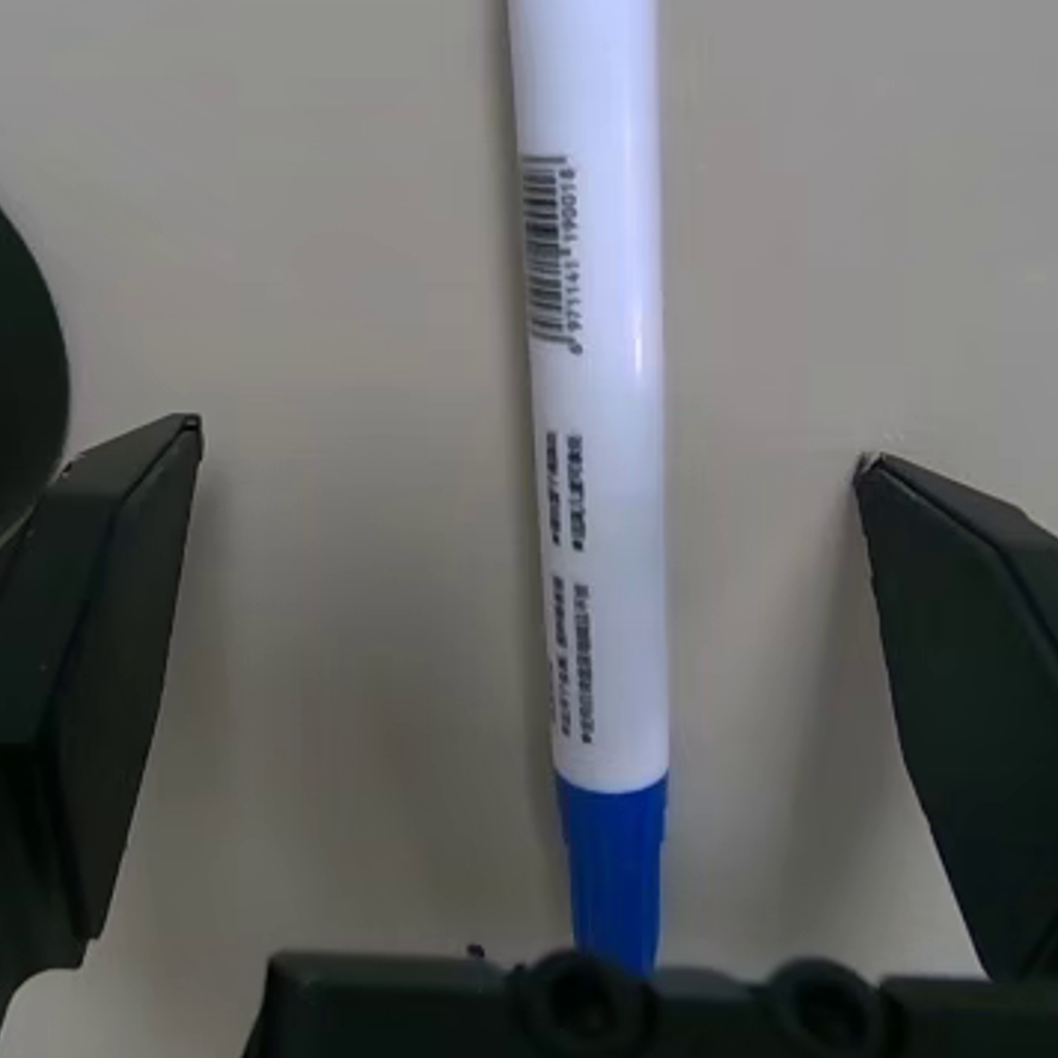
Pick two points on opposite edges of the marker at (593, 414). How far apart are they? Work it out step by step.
True span ≈ 1.5 cm
Edges: (534, 416), (661, 413)
Apparent span = √((661 − 534)² + (416 − 413)²) = 127 px
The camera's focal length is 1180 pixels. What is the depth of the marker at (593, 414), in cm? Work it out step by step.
Distance = focal length × true span ÷ apparent span = 1180 × 1.5 ÷ 127 = 13.9 cm
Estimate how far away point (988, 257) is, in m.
0.128
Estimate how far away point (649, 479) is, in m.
0.139
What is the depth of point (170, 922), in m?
0.189
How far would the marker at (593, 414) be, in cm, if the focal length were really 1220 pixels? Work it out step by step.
Distance = focal length × true span ÷ apparent span = 1220 × 1.5 ÷ 127 = 14.4 cm
